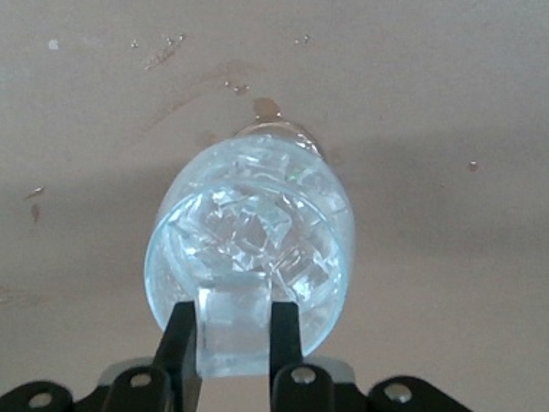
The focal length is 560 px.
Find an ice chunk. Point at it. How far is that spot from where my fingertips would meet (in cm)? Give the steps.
Where the fingertips would meet: at (235, 333), depth ≈ 16.4 cm
Ice chunk: at (234, 323), depth ≈ 15.1 cm
Ahead = object depth − fingertip depth = 15.1 − 16.4 = -1.3 cm
Right of the fingertips ≈ 0.1 cm
Down from the fingertips ≈ -0.7 cm
Total distance = √(ahead² + right² + down²) = √((-1.3)² + 0.1² + (-0.7)²) = 1.5 cm
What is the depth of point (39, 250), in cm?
38.2
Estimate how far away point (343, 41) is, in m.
0.359
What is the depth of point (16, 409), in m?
0.105
